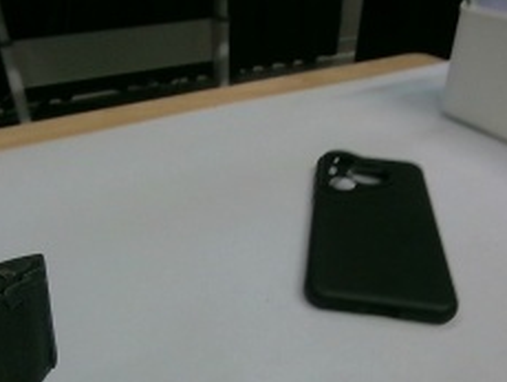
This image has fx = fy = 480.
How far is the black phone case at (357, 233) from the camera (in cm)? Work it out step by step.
Physical size ≈ 7.6 cm
Edge pixels: (311, 229), (442, 242)
Apparent size = √((442 - 311)² + (242 - 229)²) = 132 px
Distance = focal length × physical size / apparent size = 480 × 7.6 / 132 = 27.6 cm
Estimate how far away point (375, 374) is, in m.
0.214
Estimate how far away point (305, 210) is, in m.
0.319
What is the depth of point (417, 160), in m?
0.383
